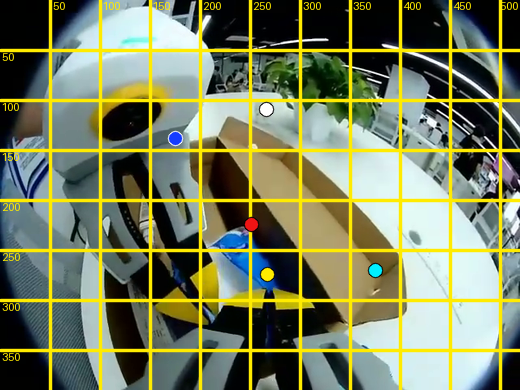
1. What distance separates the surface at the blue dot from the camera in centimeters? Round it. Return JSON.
{"result_cm": 8}
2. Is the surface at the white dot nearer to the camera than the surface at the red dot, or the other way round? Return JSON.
{"result": "surface at the red dot"}
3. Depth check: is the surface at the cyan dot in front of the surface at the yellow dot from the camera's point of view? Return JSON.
{"result": false}
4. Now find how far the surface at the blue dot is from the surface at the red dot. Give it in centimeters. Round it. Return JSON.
{"result_cm": 12}
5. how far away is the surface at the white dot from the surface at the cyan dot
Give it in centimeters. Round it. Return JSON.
{"result_cm": 61}
